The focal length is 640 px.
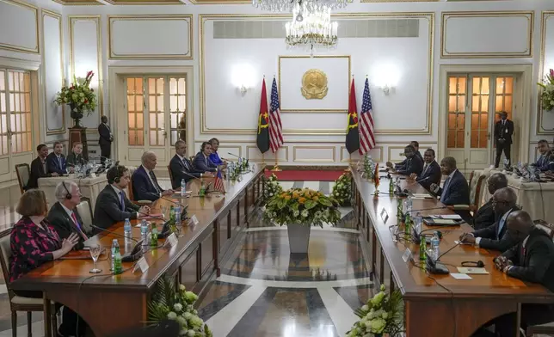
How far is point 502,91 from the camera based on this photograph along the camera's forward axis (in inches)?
572

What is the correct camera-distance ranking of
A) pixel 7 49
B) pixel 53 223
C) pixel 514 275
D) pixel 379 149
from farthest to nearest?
pixel 379 149
pixel 7 49
pixel 53 223
pixel 514 275

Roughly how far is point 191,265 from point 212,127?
951 cm

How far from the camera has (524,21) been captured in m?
13.9

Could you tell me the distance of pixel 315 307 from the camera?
5691 millimetres

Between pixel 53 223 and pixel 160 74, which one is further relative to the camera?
pixel 160 74

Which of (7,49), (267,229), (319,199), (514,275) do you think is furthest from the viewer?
(7,49)

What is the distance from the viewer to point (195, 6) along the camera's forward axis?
1439cm

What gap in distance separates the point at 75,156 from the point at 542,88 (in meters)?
9.85

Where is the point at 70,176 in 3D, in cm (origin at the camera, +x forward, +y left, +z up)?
(940, 300, -12)

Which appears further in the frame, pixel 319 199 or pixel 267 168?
pixel 267 168

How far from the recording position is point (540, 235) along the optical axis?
404 centimetres

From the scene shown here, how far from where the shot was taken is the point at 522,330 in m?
4.01

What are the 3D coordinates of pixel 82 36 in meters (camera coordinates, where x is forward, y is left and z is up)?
(14.58, 4.41, 2.99)

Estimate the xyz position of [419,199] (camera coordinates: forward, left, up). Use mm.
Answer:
(7184, -1587, -340)

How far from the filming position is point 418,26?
14.1m

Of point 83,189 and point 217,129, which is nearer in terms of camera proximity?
point 83,189

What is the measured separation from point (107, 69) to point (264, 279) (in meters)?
9.50

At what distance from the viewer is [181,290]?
429cm

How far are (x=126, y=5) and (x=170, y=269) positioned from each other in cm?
1117

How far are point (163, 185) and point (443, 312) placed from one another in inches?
402

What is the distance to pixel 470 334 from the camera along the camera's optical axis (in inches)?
147

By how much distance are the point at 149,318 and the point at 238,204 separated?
4317 mm
